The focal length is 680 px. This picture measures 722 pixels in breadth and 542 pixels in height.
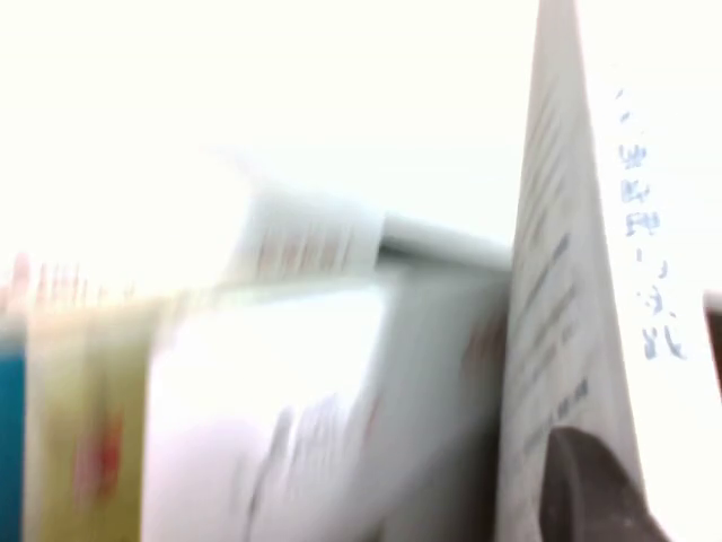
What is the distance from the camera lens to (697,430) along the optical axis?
92mm

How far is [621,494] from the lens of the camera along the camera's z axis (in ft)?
0.284

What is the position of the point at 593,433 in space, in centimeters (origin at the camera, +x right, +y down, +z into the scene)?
(3.8, 2.4, 10.8)

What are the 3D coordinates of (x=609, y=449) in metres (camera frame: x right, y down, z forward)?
(0.037, 0.025, 0.099)

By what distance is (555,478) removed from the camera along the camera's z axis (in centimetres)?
10.2

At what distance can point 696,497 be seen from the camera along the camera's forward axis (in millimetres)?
87

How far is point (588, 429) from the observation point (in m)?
0.112

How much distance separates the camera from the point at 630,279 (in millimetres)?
105

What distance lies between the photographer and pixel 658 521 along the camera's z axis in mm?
82

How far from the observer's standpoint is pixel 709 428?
92mm

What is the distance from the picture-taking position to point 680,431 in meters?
0.092

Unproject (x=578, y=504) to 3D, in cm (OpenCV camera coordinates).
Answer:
(2.8, 2.8, 8.4)
